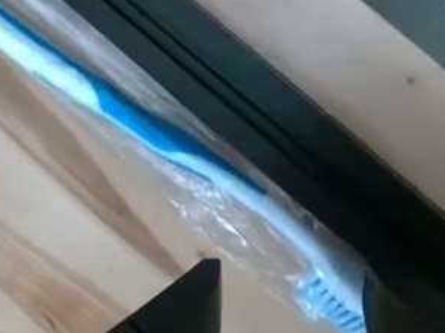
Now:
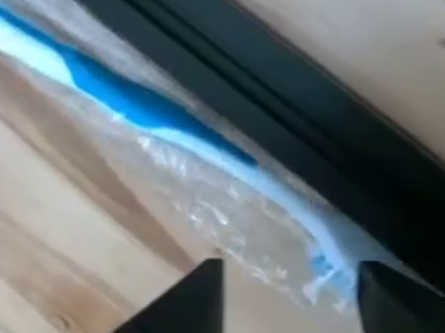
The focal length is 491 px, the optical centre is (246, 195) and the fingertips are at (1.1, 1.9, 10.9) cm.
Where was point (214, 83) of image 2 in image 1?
[221, 112]
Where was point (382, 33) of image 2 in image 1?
[361, 73]
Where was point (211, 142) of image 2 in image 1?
[223, 169]
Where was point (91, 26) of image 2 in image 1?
[108, 51]
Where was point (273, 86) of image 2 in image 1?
[276, 119]
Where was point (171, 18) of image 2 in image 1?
[180, 49]
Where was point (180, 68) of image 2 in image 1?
[188, 94]
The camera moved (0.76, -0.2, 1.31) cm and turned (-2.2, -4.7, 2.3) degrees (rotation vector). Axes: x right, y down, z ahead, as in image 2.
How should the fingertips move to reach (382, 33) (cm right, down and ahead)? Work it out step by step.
Same point in image 1: (361, 73)
Lens distortion: small
Without the rotation = (361, 73) rotated by (2.2, 4.7, -2.3) degrees = (400, 44)
Parallax in x = 400 - 382 = 18 px
Pixels from centre = 400 - 246 = 154 px
Depth = (focal length × move right - pixels from centre × move ahead) / parallax = (491 × 0.76 - 154 × 1.31) / 18 = (373.16 - 201.74) / 18 = 171.42 / 18 = 9.5 cm
Right of the camera = (x - centre x) × depth / focal length = (382 - 246) × 9.5 / 491 = 2.6 cm
Down from the camera = (y - centre y) × depth / focal length = (33 - 195) × 9.5 / 491 = -3.1 cm
From the fingertips = (right, down, depth) - fingertips = (2.6, -3.1, 9.5) - (1.1, 1.9, 10.9) = (1.5, -5.0, -1.4) cm
Between the fingers? no
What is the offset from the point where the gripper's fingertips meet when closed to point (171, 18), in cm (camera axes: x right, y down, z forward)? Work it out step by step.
Same point in image 1: (180, 49)
Lens distortion: small
Without the rotation = (180, 49) rotated by (2.2, 4.7, -2.3) degrees = (214, 31)
Parallax in x = 214 - 171 = 43 px
Pixels from centre = 214 - 246 = -32 px
Depth = (focal length × move right - pixels from centre × move ahead) / parallax = (491 × 0.76 - (-32) × 1.31) / 43 = (373.16 - (-41.92)) / 43 = 415.08 / 43 = 9.7 cm
Right of the camera = (x - centre x) × depth / focal length = (171 - 246) × 9.7 / 491 = -1.5 cm
Down from the camera = (y - centre y) × depth / focal length = (18 - 195) × 9.7 / 491 = -3.5 cm
From the fingertips = (right, down, depth) - fingertips = (-1.5, -3.5, 9.7) - (1.1, 1.9, 10.9) = (-2.6, -5.4, -1.2) cm
Between the fingers? no
